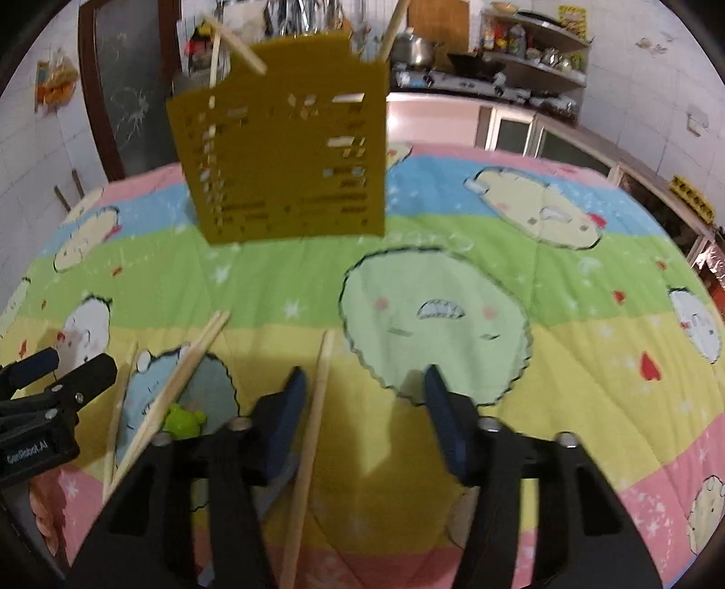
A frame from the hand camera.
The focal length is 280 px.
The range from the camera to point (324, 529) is 84 millimeters.
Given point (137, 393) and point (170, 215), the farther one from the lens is point (170, 215).
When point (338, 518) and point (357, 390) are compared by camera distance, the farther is point (357, 390).
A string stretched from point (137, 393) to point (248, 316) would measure 90 millimeters.
